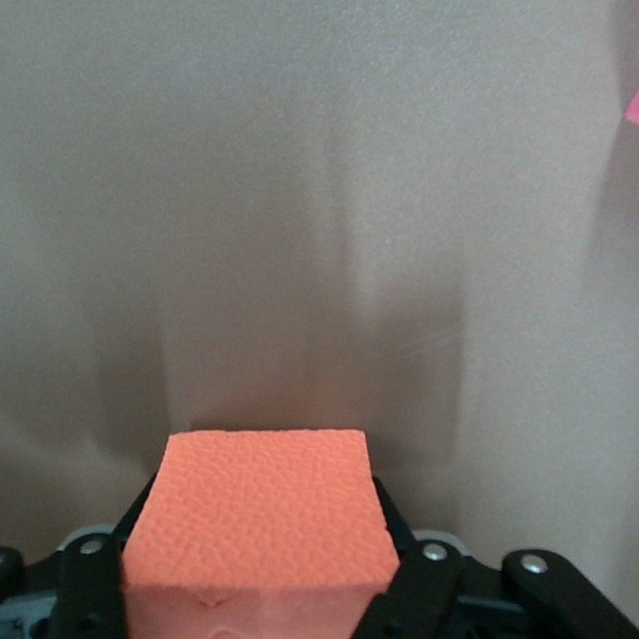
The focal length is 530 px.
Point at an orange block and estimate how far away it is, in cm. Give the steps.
Location: (261, 540)
Edge pixels: (131, 534), (387, 534)
Apparent size = 387 − 131 = 256 px
Real size ≈ 5.4 cm
Depth = focal length × real size / apparent size = 530 × 5.4 / 256 = 11.2 cm
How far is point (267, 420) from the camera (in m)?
0.16
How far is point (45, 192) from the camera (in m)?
0.14
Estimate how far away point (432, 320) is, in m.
0.15
